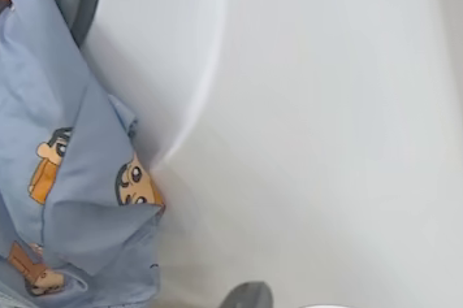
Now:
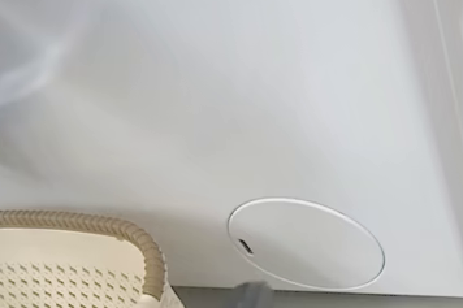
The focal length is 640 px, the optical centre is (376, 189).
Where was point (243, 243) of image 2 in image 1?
out of view
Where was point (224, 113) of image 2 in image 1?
[289, 227]
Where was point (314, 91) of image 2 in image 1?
[377, 214]
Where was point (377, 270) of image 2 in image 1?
out of view
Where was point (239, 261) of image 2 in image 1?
out of view
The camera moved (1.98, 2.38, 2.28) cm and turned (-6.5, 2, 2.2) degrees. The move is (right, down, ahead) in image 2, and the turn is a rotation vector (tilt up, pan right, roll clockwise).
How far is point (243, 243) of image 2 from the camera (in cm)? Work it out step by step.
Match in image 1: out of view, so can't triangulate
Depth ≈ 45.6 cm
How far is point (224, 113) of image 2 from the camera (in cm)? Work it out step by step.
Match in image 1: (289, 227)
Lens distortion: small
With the camera's turn undone = (289, 227) rotated by (6.5, -2, -2.2) degrees = (266, 158)
Parallax in y = 158 - 113 = 45 px
Pixels from centre = 158 - 189 = -31 px
Depth = (focal length * move down - pixels from centre * move ahead) / parallax = (640 * 2.38 - (-31) * 2.28) / 45 = (1523.2 - (-70.68)) / 45 = 1593.88 / 45 = 35.4 cm
